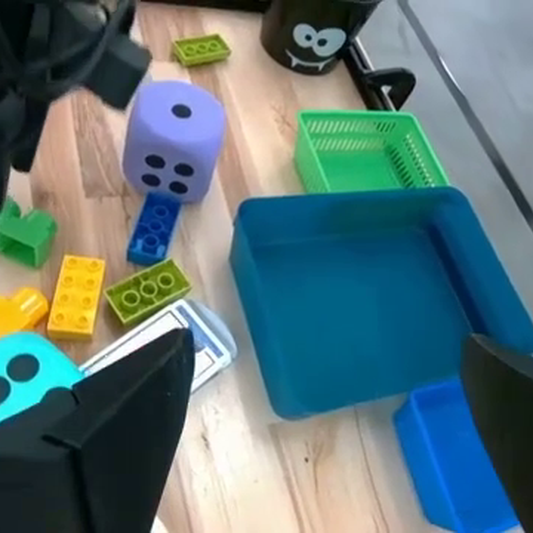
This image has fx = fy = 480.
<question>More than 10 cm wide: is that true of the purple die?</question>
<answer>No.</answer>
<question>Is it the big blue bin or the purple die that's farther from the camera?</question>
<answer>Between the big blue bin and the purple die, the object deeper in the scene is the big blue bin.</answer>
